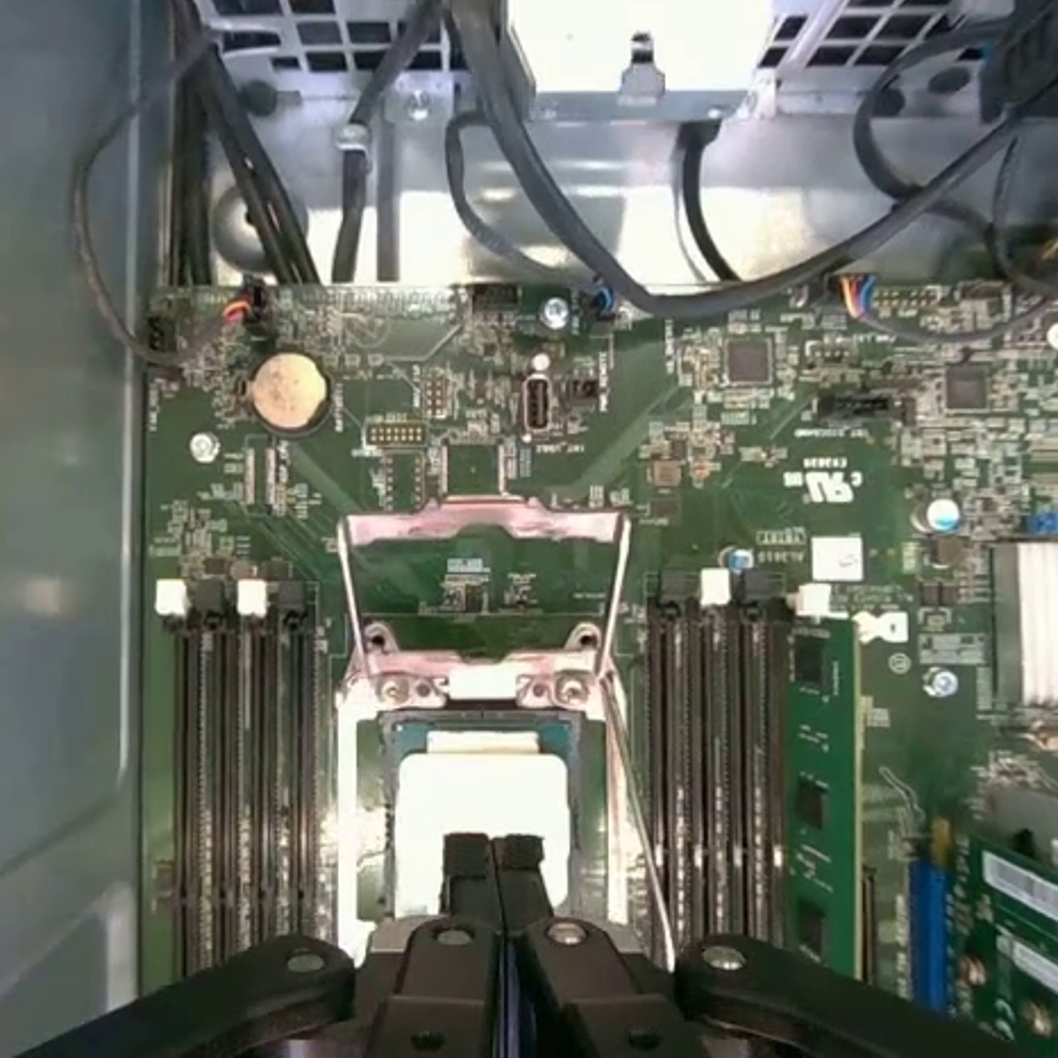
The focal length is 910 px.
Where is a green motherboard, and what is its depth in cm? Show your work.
Pixel: (823, 480)
Endpoints: (143, 646), (1015, 661)
Apparent size = sqrt((1015 - 143)^2 + (661 - 646)^2) = 872 px
Real size ≈ 22.7 cm
Distance = focal length * real size / apparent size = 910 * 22.7 / 872 = 23.7 cm
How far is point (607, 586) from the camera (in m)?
0.239
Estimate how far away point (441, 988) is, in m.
0.097
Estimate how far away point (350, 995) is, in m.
0.103
